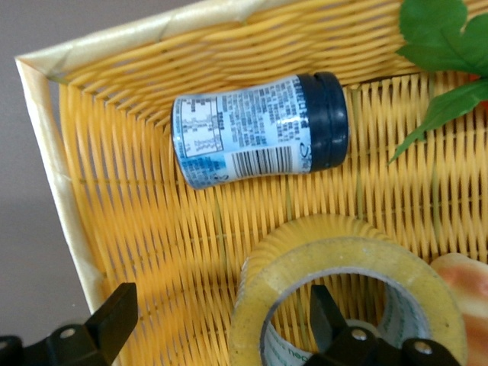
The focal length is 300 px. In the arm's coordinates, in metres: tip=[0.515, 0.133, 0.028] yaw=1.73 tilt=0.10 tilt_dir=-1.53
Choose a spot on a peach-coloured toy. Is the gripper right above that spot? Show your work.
Peach-coloured toy: at (467, 284)
Spot straight below the gripper: (233, 270)
Error right in the image ≈ 0.131 m
Error up in the image ≈ 0.004 m
Image right, in the arm's axes = (cos(yaw), sin(yaw)) = (cos(1.73), sin(1.73)) = (-0.159, 0.987)
Image up, in the arm's axes = (-sin(yaw), cos(yaw)) = (-0.987, -0.159)
Move = error right * image right + error up * image up = 0.131 * (-0.159, 0.987) + 0.004 * (-0.987, -0.159) = (-0.025, 0.129) m
Target = tip + move = (0.515, 0.133) + (-0.025, 0.129) = (0.490, 0.262) m
Distance to move = sqrt((-0.025)^2 + 0.129^2) = 0.131 m
Lined up (within 0.02 m)? 0.131 >= 0.02, so no
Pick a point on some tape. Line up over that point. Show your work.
Tape: at (345, 284)
Spot straight below the gripper: (233, 270)
Error right in the image ≈ 0.072 m
Error up in the image ≈ -0.007 m
Image right, in the arm's axes = (cos(yaw), sin(yaw)) = (cos(1.73), sin(1.73)) = (-0.159, 0.987)
Image up, in the arm's axes = (-sin(yaw), cos(yaw)) = (-0.987, -0.159)
Move = error right * image right + error up * image up = 0.072 * (-0.159, 0.987) + (-0.007) * (-0.987, -0.159) = (-0.005, 0.072) m
Target = tip + move = (0.515, 0.133) + (-0.005, 0.072) = (0.510, 0.205) m
Distance to move = sqrt((-0.005)^2 + 0.072^2) = 0.072 m
Lined up to begin with (within 0.02 m)? 0.072 >= 0.02, so no
